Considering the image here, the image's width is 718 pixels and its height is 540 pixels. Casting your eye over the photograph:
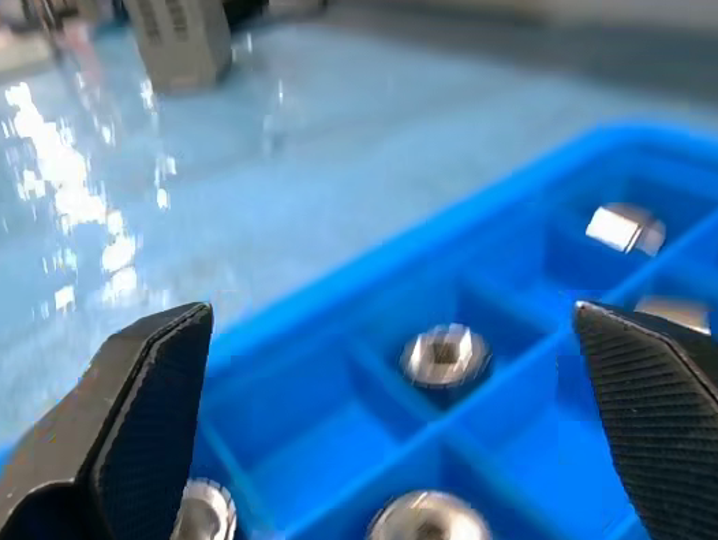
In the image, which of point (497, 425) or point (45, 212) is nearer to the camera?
point (497, 425)

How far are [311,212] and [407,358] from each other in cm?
15.5

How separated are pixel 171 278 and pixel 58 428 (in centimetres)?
23.3

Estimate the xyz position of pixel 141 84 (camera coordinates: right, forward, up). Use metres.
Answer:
(-0.240, 0.580, 0.205)

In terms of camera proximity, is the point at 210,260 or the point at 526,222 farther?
the point at 210,260

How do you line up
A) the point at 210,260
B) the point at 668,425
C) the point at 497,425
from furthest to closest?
the point at 210,260 → the point at 497,425 → the point at 668,425

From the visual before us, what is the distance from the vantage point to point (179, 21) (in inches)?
21.61

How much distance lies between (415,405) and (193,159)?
0.302 m

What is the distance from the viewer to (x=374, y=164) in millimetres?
352

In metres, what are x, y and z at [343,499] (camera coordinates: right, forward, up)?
(-0.004, 0.139, -0.059)

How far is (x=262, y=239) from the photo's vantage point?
0.988 ft

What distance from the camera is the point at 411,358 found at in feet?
0.595

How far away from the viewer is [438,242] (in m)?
0.195

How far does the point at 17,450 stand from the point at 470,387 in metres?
0.141

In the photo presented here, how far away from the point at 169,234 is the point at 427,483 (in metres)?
0.228

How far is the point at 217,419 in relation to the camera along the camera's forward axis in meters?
0.160

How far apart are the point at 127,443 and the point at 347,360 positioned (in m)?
0.125

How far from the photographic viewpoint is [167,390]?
76mm

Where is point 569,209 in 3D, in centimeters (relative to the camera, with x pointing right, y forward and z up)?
(8.7, 22.6, 2.5)

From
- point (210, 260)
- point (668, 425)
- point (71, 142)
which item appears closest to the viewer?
point (668, 425)

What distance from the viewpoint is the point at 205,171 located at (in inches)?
15.09

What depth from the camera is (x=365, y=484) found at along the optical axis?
142mm
